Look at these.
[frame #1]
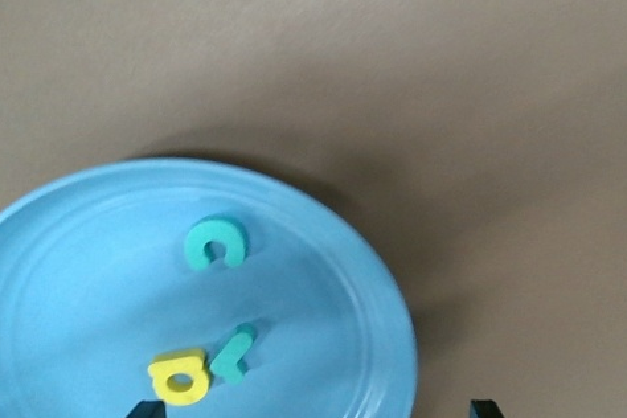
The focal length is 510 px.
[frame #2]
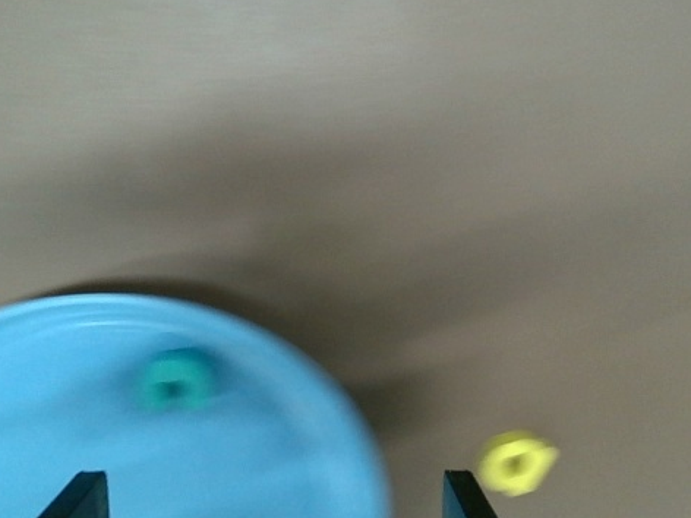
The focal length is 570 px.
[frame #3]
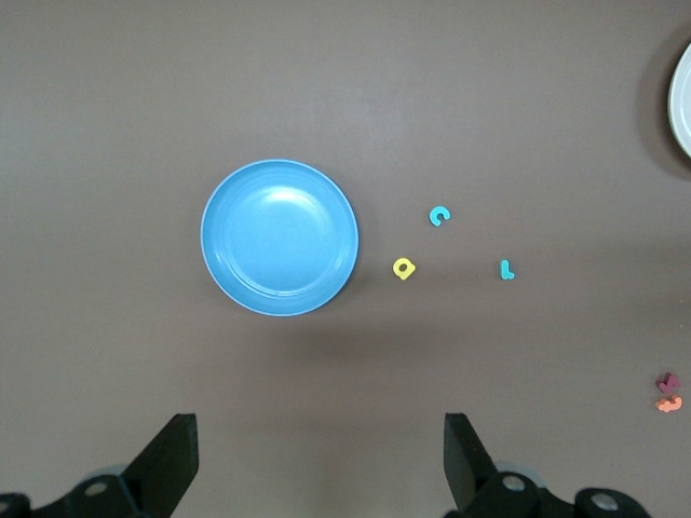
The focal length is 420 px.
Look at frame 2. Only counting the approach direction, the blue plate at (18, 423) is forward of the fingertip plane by 1.8in.
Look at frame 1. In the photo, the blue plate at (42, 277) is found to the left of the gripper.
